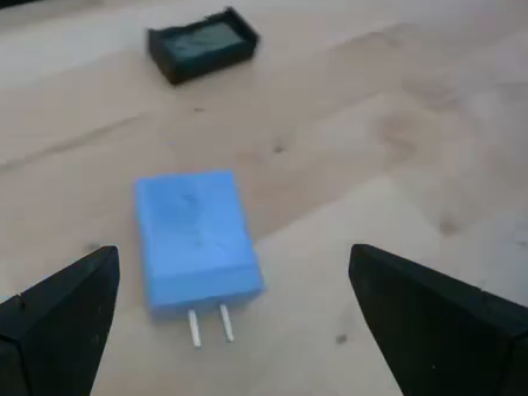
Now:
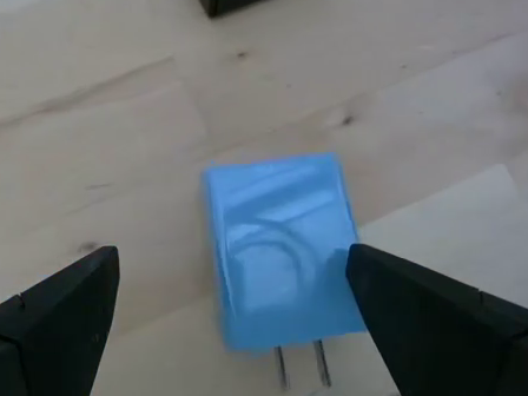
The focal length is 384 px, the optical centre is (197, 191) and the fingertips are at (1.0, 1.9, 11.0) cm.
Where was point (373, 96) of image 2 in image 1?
[292, 134]
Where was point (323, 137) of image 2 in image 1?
[261, 162]
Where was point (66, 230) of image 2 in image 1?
[67, 240]
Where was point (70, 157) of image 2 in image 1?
[70, 185]
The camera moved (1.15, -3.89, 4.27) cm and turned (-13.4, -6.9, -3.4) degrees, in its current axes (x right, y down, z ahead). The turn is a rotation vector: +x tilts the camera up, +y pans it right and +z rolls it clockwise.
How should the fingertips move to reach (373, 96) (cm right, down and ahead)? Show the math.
Match in image 1: (292, 134)
Lens distortion: small
Corrected for the turn = (292, 134) rotated by (13.4, 6.9, 3.4) degrees = (358, 41)
Parallax in y = 41 − 96 = -55 px
Pixels from centre = 41 − 191 = -150 px
Depth = (focal length × move down − pixels from centre × move ahead) ÷ parallax = (384 × (-3.89) − (-150) × 4.27) ÷ (-55) = (-1493.76 − (-640.5)) ÷ (-55) = -853.26 ÷ (-55) = 15.5 cm
Right of the camera = (x − centre x) × depth ÷ focal length = (373 − 197) × 15.5 ÷ 384 = 7.1 cm
Down from the camera = (y − centre y) × depth ÷ focal length = (96 − 191) × 15.5 ÷ 384 = -3.8 cm
From the fingertips = (right, down, depth) − fingertips = (7.1, -3.8, 15.5) − (1.0, 1.9, 11.0) = (6.1, -5.7, 4.5) cm
Is that point where the fingertips would close? no
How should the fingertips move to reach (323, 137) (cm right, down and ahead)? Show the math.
Match in image 1: (261, 162)
Lens distortion: small
Corrected for the turn = (261, 162) rotated by (13.4, 6.9, 3.4) degrees = (319, 72)
Parallax in y = 72 − 137 = -65 px
Pixels from centre = 72 − 191 = -119 px
Depth = (focal length × move down − pixels from centre × move ahead) ÷ parallax = (384 × (-3.89) − (-119) × 4.27) ÷ (-65) = (-1493.76 − (-508.13)) ÷ (-65) = -985.63 ÷ (-65) = 15.2 cm
Right of the camera = (x − centre x) × depth ÷ focal length = (323 − 197) × 15.2 ÷ 384 = 5.0 cm
Down from the camera = (y − centre y) × depth ÷ focal length = (137 − 191) × 15.2 ÷ 384 = -2.1 cm
From the fingertips = (right, down, depth) − fingertips = (5.0, -2.1, 15.2) − (1.0, 1.9, 11.0) = (4.0, -4.0, 4.2) cm
Is that point where the fingertips would close? no
